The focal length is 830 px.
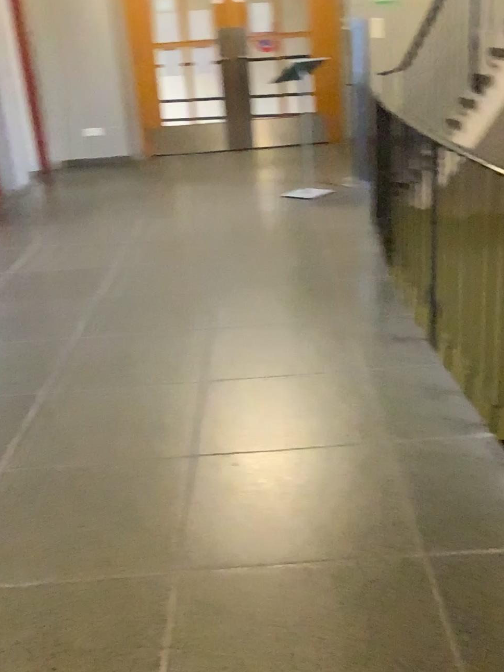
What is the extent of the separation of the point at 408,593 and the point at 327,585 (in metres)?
0.22

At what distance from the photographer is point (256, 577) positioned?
223 centimetres

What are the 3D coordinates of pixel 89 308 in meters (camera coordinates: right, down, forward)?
(-0.89, -0.15, 4.57)

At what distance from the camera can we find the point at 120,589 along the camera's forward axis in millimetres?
2236

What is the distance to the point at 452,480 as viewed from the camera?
8.50 feet

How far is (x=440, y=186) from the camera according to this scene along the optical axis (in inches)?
125

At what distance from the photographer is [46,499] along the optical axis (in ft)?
8.92

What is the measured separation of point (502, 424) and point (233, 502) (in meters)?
0.86

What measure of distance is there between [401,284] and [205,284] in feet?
3.77

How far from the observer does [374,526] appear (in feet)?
7.87

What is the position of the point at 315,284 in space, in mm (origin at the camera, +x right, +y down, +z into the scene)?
(355, -288, 4630)

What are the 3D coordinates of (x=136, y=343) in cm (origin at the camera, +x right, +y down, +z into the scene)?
(-56, 3, 401)

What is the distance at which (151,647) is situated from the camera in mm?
2001

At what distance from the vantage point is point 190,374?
3599 mm

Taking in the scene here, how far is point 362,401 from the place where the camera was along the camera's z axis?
3204 mm
